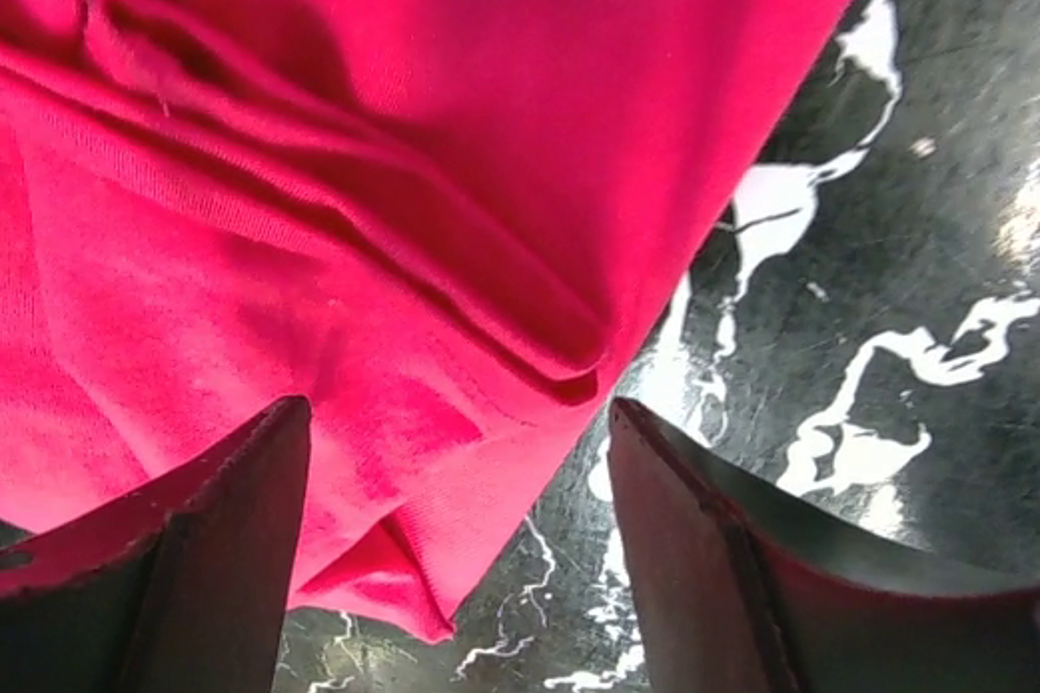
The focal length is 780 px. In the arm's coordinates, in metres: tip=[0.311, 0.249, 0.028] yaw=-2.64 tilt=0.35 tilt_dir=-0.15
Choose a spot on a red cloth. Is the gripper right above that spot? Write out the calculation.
Red cloth: at (218, 120)
Spot straight below the gripper: (456, 409)
Offset right in the picture ≈ -0.033 m
Offset up in the picture ≈ 0.059 m
Picture right, in the arm's axes = (cos(yaw), sin(yaw)) = (cos(-2.64), sin(-2.64)) = (-0.877, -0.481)
Picture up, in the arm's axes = (-sin(yaw), cos(yaw)) = (0.481, -0.877)
Move = offset right × picture right + offset up × picture up = -0.033 × (-0.877, -0.481) + 0.059 × (0.481, -0.877) = (0.057, -0.036) m
Target = tip + move = (0.311, 0.249) + (0.057, -0.036) = (0.368, 0.213) m
Length of the move = √(0.057² + (-0.036)²) = 0.067 m
Lined up (within 0.02 m)? 0.067 ≥ 0.02, so no
